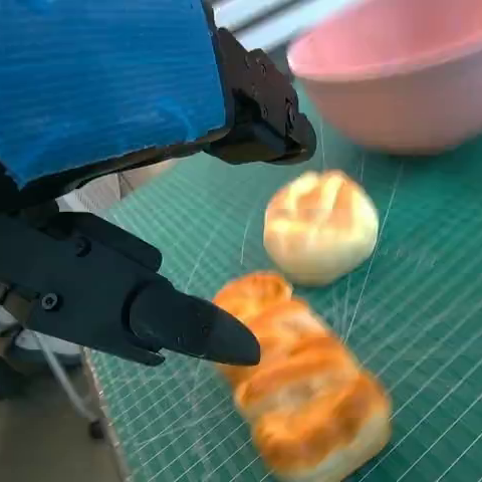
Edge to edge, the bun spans 7.6cm.
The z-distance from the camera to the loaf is 16.5cm.
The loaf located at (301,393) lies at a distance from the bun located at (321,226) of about 11.2cm.
